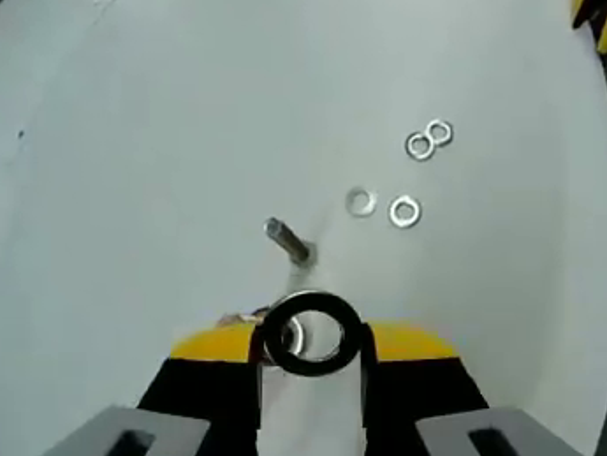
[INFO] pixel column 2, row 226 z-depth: 312 mm
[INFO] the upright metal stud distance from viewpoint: 183 mm
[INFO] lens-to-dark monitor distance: No dark monitor visible
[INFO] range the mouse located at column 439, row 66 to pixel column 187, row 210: Mouse not visible
